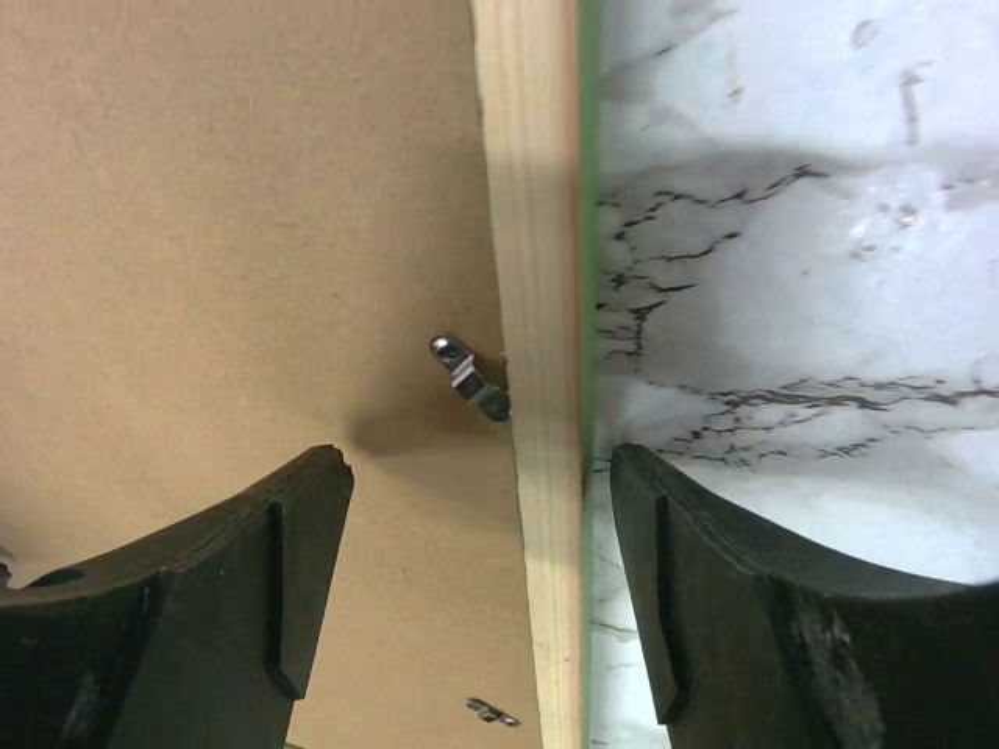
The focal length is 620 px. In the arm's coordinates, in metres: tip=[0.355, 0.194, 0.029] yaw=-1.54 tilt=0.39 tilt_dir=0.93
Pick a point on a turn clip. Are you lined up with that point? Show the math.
Turn clip: pixel (472, 379)
Spot straight below the gripper: (480, 455)
Offset right in the picture ~ 0.001 m
Offset up in the picture ~ 0.028 m
Picture right, in the arm's axes = (cos(yaw), sin(yaw)) = (cos(-1.54), sin(-1.54)) = (0.031, -1.000)
Picture up, in the arm's axes = (-sin(yaw), cos(yaw)) = (1.000, 0.031)
Move = offset right * picture right + offset up * picture up = 0.001 * (0.031, -1.000) + 0.028 * (1.000, 0.031) = (0.028, 0.000) m
New position = tip + move = (0.355, 0.194) + (0.028, 0.000) = (0.383, 0.194) m
Length of the move = sqrt(0.028**2 + 0.000**2) = 0.028 m
Lined up (within 0.02 m)? 0.028 >= 0.02, so no
